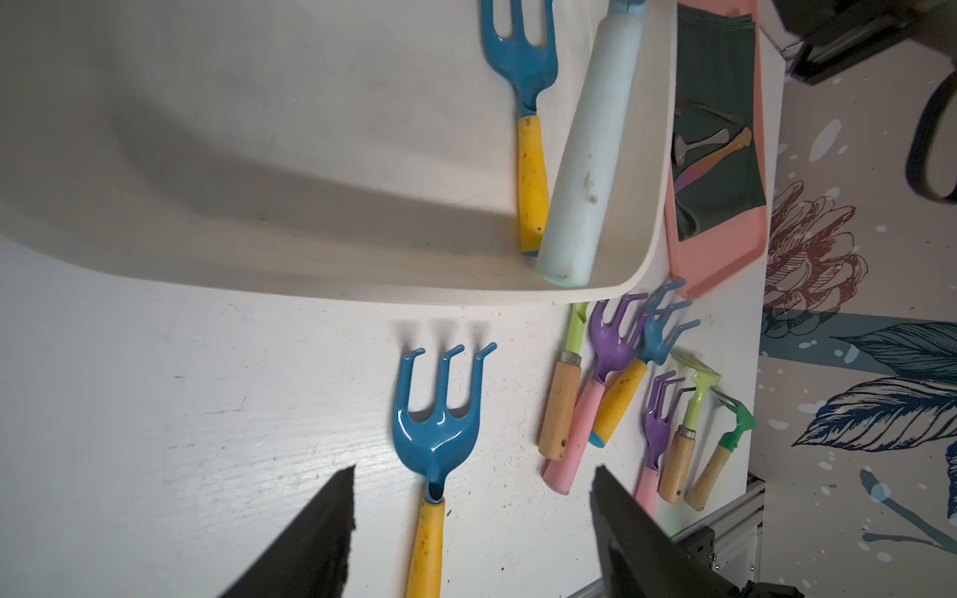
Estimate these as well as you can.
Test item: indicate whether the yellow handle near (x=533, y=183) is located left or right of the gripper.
Right, I think.
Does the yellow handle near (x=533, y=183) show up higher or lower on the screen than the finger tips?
In the shot, the yellow handle near (x=533, y=183) appears higher than the finger tips.
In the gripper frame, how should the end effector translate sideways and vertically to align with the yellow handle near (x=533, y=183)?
Shift 0.048 m right and 0.040 m up.
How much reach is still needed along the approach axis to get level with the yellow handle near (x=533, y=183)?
The yellow handle near (x=533, y=183): 0.208 m.
